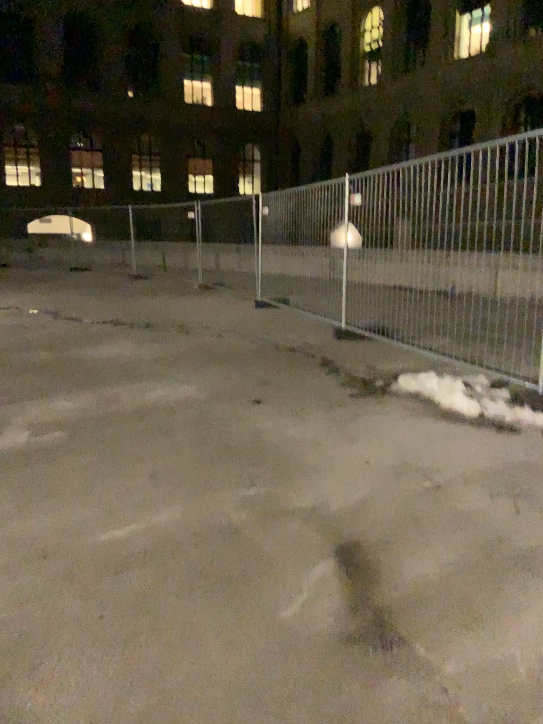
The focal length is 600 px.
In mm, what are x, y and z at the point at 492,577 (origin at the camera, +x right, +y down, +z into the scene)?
(860, 864, 2332)

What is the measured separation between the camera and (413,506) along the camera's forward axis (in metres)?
2.87

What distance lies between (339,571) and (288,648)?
1.51 feet

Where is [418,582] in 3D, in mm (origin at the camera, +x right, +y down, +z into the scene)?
(561, 864, 2275)

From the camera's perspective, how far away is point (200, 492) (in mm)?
3027

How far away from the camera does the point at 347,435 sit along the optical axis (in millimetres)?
3869

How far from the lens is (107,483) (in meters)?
3.13

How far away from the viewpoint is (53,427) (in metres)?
4.07

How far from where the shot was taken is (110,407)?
4535 millimetres

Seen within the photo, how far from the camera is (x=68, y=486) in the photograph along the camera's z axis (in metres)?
3.11

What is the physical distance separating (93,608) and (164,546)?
46 centimetres

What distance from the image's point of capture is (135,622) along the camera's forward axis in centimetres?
203

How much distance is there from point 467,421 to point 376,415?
617mm

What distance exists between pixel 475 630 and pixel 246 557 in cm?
89

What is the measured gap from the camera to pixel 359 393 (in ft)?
16.2

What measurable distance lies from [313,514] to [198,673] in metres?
1.07

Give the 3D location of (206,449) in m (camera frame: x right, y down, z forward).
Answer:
(-0.38, 0.57, 3.62)

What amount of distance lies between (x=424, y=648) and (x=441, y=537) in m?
0.70
